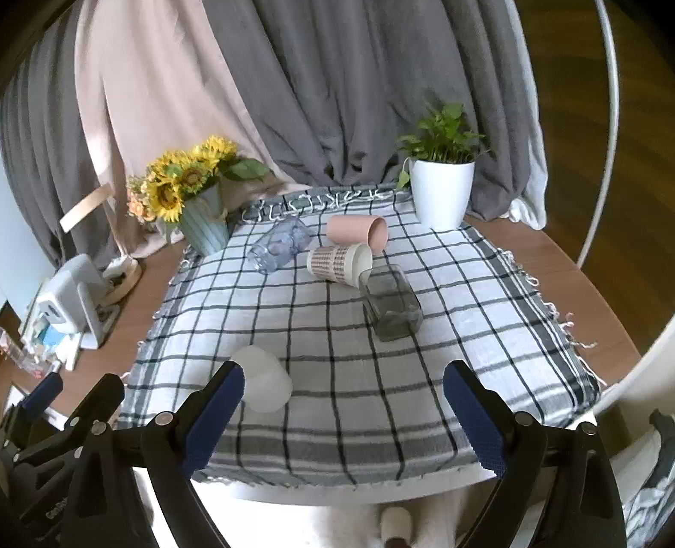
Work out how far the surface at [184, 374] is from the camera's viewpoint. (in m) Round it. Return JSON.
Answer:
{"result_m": 0.33}
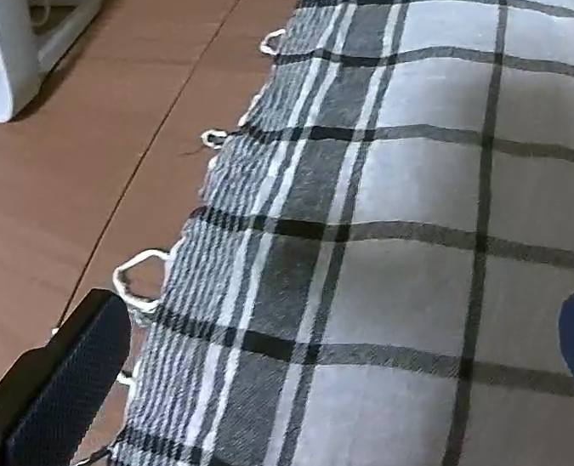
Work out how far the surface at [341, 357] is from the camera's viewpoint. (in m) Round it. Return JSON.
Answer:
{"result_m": 0.20}
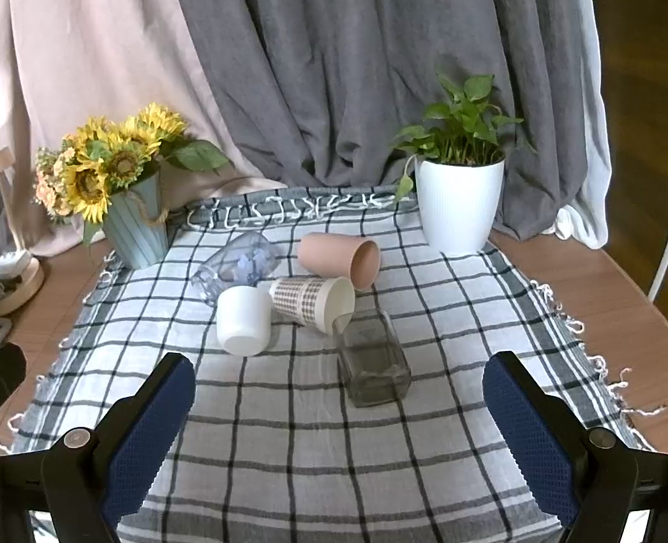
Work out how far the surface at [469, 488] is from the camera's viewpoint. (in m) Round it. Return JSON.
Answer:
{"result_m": 0.30}
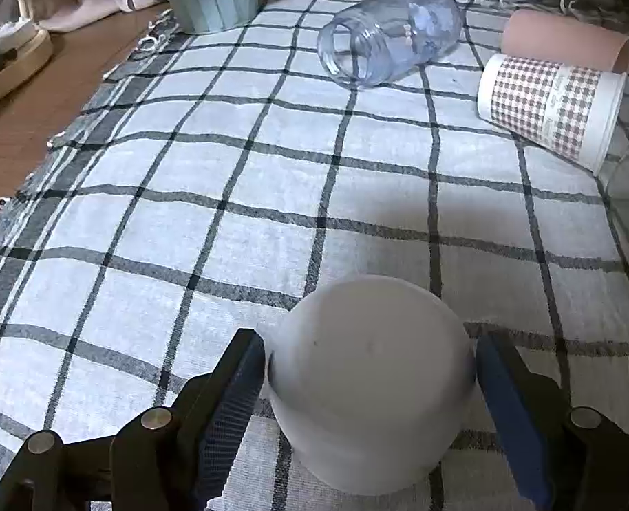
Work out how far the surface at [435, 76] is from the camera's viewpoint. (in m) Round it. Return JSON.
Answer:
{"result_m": 0.32}
